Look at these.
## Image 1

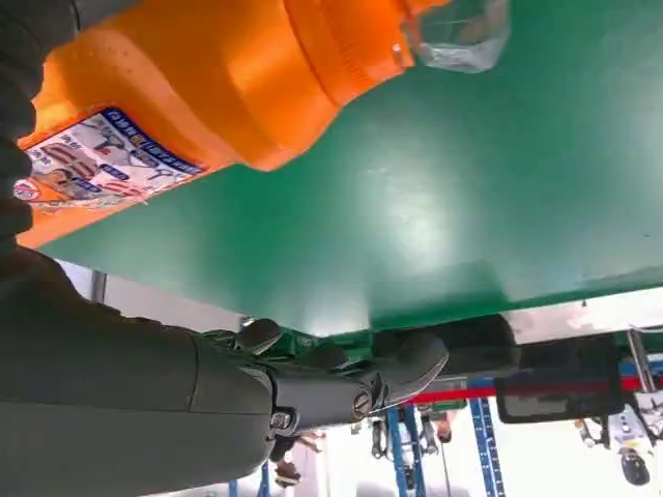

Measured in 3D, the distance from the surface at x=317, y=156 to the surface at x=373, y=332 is twenty-five inches.
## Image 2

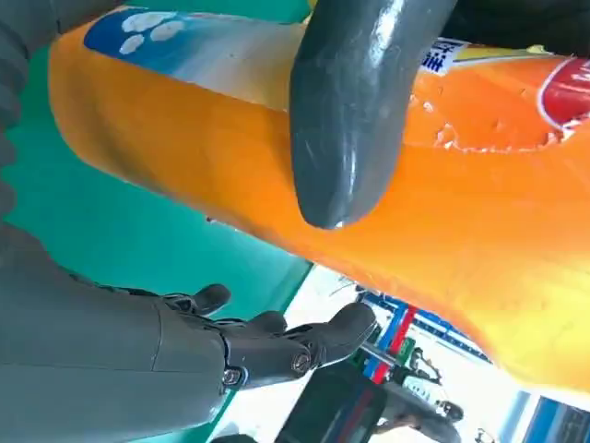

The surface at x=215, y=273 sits twenty inches from the camera.
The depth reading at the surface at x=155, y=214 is fifteen inches.
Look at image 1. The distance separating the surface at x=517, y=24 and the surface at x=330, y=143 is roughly four inches.
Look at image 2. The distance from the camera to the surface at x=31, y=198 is ten inches.
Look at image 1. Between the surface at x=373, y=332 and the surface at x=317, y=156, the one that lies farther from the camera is the surface at x=373, y=332.
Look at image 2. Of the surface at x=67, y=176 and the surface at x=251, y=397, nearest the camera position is the surface at x=67, y=176.
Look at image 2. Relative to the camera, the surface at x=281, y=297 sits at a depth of twenty-nine inches.
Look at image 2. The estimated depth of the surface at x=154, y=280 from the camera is sixteen inches.
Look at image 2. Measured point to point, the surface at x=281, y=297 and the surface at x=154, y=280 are fourteen inches apart.
